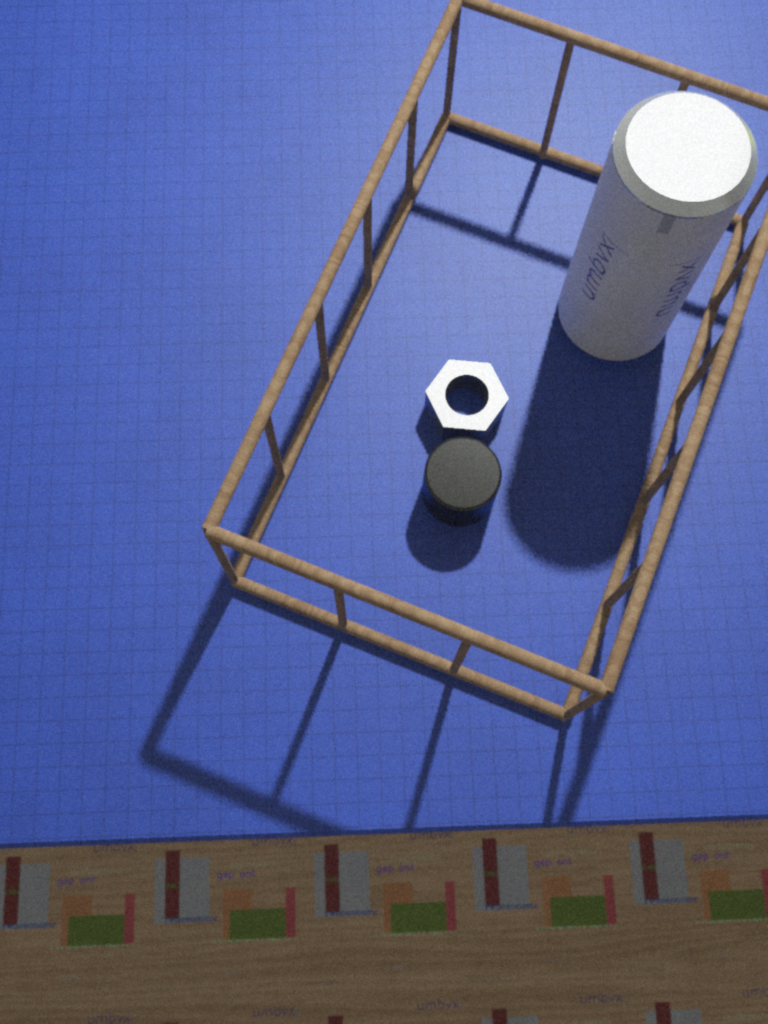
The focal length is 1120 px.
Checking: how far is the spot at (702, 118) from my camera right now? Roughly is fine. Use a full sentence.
Looking through the camera, the spot at (702, 118) is about 409 millimetres away.
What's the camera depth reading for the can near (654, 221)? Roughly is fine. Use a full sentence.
The can near (654, 221) appears at a camera distance of 410 millimetres.
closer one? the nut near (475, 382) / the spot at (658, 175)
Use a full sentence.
Between the spot at (658, 175) and the nut near (475, 382), the nearer to the camera turns out to be the spot at (658, 175).
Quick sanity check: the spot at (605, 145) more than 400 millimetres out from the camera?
yes
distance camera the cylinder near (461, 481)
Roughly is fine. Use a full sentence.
The cylinder near (461, 481) appears at a camera distance of 481 millimetres.
